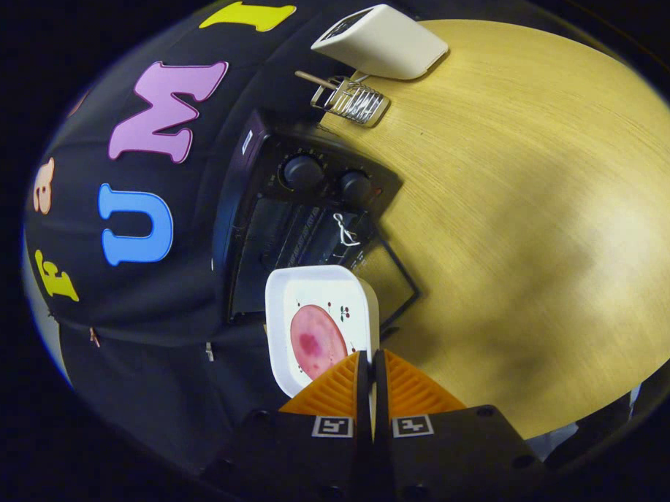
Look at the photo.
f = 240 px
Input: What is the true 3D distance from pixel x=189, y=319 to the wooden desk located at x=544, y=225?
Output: 122.3 centimeters
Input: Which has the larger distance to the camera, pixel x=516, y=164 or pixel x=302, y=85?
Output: pixel x=302, y=85
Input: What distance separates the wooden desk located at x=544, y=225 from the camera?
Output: 16.1 centimeters
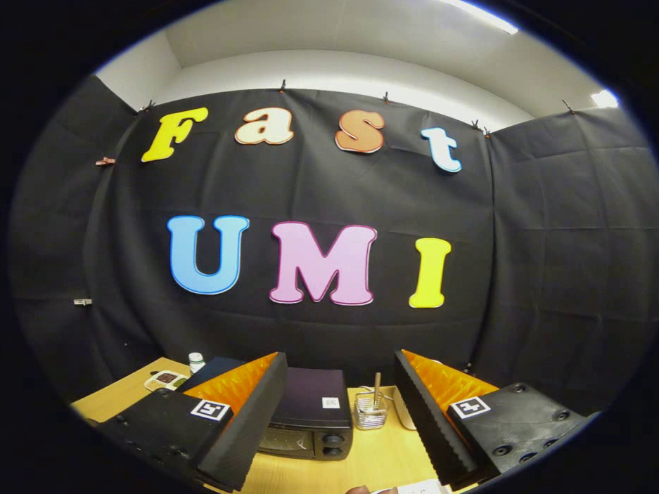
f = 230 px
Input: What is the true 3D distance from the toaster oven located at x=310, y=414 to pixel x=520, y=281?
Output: 105.8 centimeters
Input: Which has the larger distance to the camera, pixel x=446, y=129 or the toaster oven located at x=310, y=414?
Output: pixel x=446, y=129
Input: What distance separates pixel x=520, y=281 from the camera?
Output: 78.9 centimeters
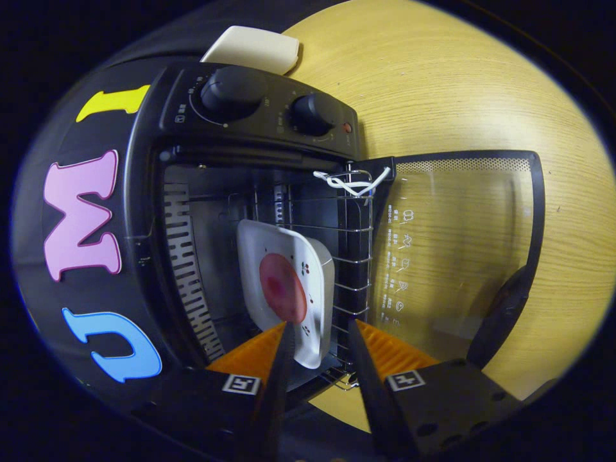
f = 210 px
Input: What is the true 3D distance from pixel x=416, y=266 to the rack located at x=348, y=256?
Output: 7.1 centimeters
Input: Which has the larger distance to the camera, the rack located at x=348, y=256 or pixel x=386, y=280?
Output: pixel x=386, y=280
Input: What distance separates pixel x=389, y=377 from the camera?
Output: 5.9 centimeters
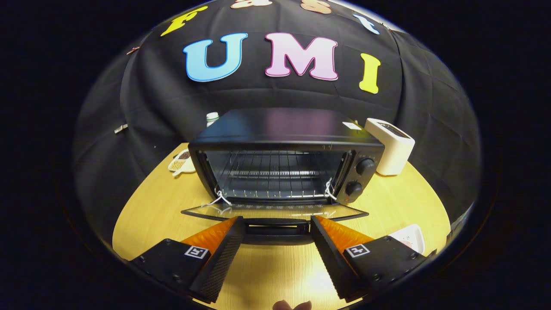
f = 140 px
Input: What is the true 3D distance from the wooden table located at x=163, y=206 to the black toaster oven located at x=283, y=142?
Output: 38.3 centimeters
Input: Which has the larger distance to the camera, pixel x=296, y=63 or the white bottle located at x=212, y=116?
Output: pixel x=296, y=63
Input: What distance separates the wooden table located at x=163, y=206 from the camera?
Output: 27.1 centimeters
